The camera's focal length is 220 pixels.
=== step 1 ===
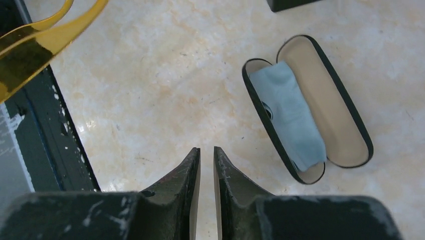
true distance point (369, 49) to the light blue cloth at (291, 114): 124 mm
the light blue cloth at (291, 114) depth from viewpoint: 269 mm
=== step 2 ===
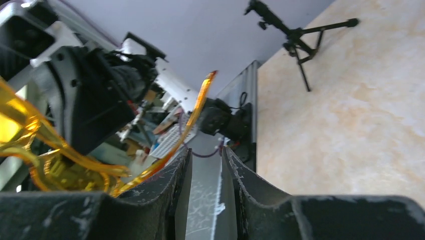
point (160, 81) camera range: 570 mm
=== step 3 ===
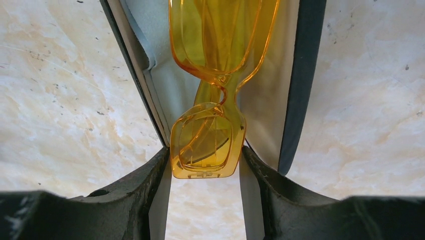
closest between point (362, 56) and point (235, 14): point (235, 14)
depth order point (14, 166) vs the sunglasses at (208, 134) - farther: point (14, 166)
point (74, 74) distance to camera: 171 mm
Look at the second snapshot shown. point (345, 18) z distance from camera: 476 mm
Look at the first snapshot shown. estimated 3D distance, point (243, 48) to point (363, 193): 238 mm
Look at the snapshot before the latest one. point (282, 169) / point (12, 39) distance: 426 mm
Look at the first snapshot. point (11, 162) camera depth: 400 mm
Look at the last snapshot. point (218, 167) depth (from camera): 145 mm
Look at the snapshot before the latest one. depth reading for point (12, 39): 210 mm
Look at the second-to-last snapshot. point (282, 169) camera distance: 416 mm
